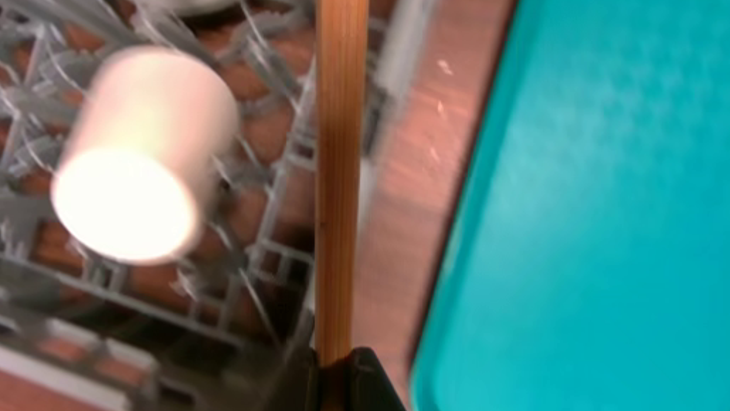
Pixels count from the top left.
Give me the depth of the small white cup located at 141,156.
Answer:
6.5 inches
What depth does the camera see the wooden chopstick located at 339,163 at?
Answer:
3.0 inches
How far back from the lens is the spot at pixel 299,298?
Answer:
11.1 inches
Could you check which is nearer to the camera, the spot at pixel 431,210 or the spot at pixel 58,356?
Answer:
the spot at pixel 58,356
Give me the depth of the spot at pixel 3,210.
Answer:
10.0 inches
Tell me whether the spot at pixel 74,158 is closer to the camera than the spot at pixel 431,204. Yes or no?
Answer:
yes
